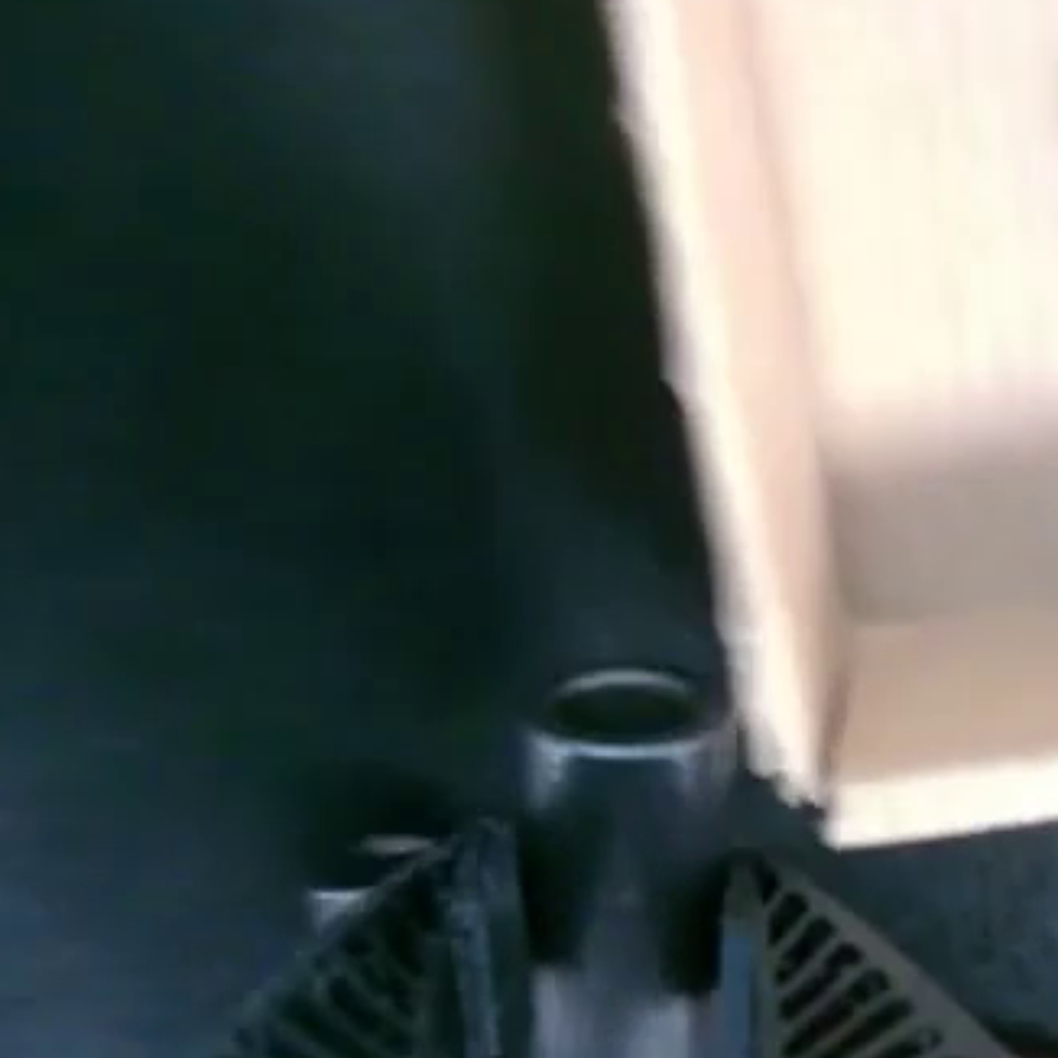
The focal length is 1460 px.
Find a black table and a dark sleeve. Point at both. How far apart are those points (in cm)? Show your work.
Black table: at (14, 387), depth ≈ 17.1 cm
Dark sleeve: at (621, 825), depth ≈ 12.0 cm
Difference across the image ≈ 8.6 cm
Depth difference = 17.1 - 12.0 = 5.1 cm
Straight-line distance = sqrt(difference across the image^2 + depth difference^2) = sqrt(8.6^2 + 5.1^2) = 10.0 cm
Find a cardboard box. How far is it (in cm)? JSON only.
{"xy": [741, 485], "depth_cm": 12.3}
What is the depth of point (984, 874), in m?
0.170
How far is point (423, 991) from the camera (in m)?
0.110
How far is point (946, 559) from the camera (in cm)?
15.9
